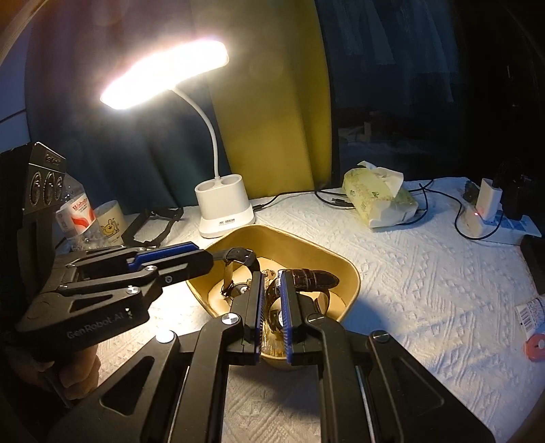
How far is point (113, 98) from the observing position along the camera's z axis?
0.514 feet

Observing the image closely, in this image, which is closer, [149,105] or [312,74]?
[312,74]

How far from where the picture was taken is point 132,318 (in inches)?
3.20

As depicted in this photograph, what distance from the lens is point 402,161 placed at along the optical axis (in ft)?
1.335

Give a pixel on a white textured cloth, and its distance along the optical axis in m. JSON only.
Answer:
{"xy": [425, 272], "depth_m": 0.204}

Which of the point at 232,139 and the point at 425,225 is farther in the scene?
the point at 232,139

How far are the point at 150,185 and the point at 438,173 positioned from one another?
73.0cm

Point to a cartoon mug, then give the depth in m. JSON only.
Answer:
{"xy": [109, 222], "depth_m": 0.351}

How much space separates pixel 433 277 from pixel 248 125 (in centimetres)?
38.1

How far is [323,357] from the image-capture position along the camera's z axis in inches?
2.38

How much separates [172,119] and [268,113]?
7.88 inches

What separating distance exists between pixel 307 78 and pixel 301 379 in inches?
15.96

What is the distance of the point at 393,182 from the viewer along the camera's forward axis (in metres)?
0.272

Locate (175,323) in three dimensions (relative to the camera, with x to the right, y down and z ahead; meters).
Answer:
(-0.114, 0.117, 0.211)

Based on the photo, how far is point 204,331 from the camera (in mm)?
71

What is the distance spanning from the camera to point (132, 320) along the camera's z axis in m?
0.081

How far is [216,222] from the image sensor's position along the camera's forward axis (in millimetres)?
373

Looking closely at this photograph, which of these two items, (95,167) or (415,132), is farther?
(95,167)

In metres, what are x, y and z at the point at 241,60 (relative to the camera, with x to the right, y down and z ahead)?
(-0.050, -0.278, 0.270)
